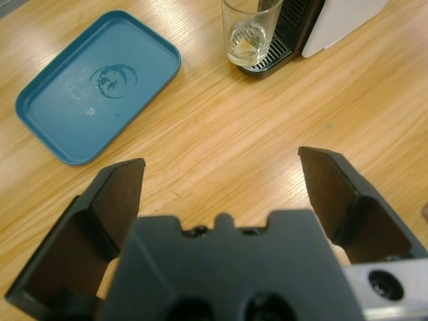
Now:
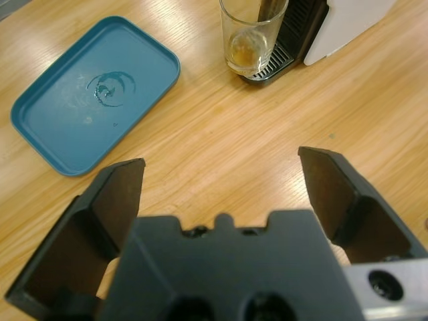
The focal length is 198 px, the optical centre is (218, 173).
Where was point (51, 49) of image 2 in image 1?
[55, 43]
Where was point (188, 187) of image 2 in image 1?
[188, 176]
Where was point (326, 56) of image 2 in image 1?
[323, 49]
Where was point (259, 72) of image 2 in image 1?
[258, 63]
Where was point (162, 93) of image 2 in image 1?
[163, 85]
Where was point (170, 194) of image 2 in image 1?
[171, 182]
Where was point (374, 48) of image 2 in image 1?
[370, 41]
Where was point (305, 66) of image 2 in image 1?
[303, 58]
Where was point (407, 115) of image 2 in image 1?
[403, 106]
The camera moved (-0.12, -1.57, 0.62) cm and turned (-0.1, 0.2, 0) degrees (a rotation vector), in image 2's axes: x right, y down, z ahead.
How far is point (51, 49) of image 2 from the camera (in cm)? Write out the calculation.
Match in image 1: (55, 43)
Lens distortion: too large to triangulate
Depth by eye ≈ 32.0 cm
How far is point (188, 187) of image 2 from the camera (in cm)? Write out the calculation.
Match in image 1: (188, 176)
Lens distortion: small
Corrected for the turn = (188, 176) rotated by (0.1, -0.2, 0) degrees = (187, 176)
Parallax in y = 176 − 187 = -11 px
Pixels from centre = 176 − 173 = 3 px
Depth = (focal length × move down − pixels from centre × move ahead) ÷ parallax = (198 × (-1.57) − 3 × 0.62) ÷ (-11) = (-310.86 − 1.86) ÷ (-11) = -312.72 ÷ (-11) = 28.4 cm
